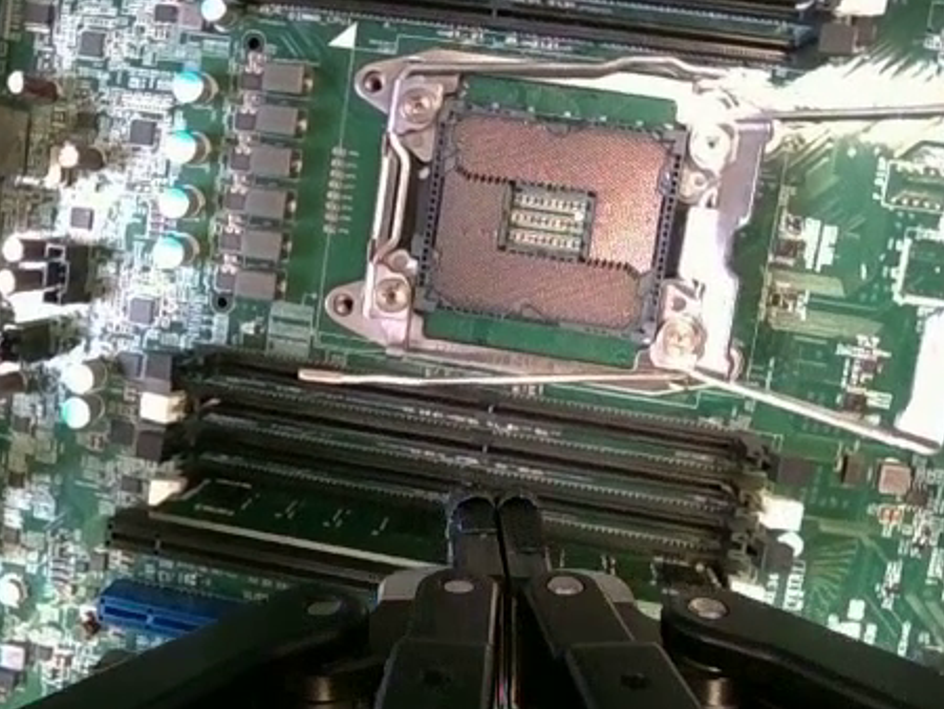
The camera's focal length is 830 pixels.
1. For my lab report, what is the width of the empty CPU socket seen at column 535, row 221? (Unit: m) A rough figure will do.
0.06
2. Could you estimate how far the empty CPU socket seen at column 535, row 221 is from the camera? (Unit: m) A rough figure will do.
0.20
